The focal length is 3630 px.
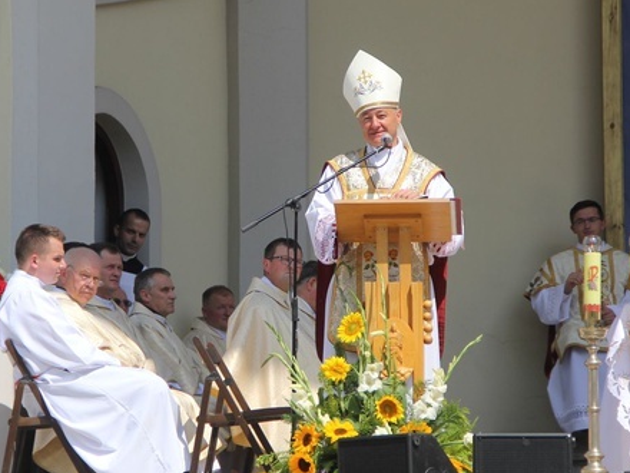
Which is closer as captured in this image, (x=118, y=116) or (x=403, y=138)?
(x=403, y=138)

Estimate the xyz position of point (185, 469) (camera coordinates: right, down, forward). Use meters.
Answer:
(-0.56, 1.00, 15.66)

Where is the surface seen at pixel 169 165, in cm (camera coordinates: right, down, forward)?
(-92, -45, 2293)

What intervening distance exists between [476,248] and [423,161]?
9047 mm

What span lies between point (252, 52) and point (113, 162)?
131cm

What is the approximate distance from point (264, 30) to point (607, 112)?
8.55ft

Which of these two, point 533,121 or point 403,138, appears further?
point 533,121

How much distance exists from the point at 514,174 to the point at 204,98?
251cm

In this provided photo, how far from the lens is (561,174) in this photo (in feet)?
81.3

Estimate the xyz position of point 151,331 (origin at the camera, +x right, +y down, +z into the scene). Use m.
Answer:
(-0.86, 0.50, 19.00)

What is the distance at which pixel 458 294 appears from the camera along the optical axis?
2438cm

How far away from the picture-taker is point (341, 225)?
14.2 metres

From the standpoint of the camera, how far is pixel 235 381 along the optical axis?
56.4 feet

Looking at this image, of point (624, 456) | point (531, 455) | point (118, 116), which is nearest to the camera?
point (531, 455)

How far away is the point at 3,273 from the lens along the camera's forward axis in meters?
17.4

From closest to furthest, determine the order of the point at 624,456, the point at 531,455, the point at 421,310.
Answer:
the point at 531,455 < the point at 421,310 < the point at 624,456

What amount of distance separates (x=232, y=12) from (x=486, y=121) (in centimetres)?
219

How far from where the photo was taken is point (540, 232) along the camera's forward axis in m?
24.6

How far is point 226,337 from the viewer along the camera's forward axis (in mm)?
18663

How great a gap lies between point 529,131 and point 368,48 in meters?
1.27

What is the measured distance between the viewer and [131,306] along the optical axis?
19.8 metres

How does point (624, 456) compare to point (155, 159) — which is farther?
point (155, 159)

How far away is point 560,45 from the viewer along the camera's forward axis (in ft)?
82.0
